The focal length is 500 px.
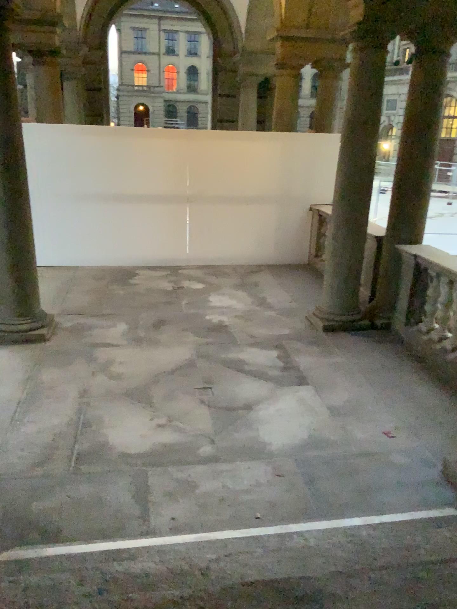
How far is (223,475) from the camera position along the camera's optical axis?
3.31 meters

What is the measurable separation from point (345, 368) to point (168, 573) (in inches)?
118

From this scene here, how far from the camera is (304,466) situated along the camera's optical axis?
135 inches

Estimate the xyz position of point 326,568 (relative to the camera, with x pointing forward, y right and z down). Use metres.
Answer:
(2.17, 0.42, 1.16)

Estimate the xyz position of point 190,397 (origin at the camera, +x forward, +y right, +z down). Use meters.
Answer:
(4.27, -0.31, 0.84)

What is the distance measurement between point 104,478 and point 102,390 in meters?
1.16

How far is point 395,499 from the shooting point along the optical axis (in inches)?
122

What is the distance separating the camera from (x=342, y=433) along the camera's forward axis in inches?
151

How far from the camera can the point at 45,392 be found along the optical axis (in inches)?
166

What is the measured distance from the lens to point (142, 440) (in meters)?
3.65

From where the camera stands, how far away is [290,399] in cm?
428

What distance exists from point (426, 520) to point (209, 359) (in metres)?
2.66

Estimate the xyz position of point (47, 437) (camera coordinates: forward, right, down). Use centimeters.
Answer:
(362, -129, 100)

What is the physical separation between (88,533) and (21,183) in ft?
11.3

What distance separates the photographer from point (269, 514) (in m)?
2.94

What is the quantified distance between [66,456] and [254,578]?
5.82 feet

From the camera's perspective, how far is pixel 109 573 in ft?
7.35
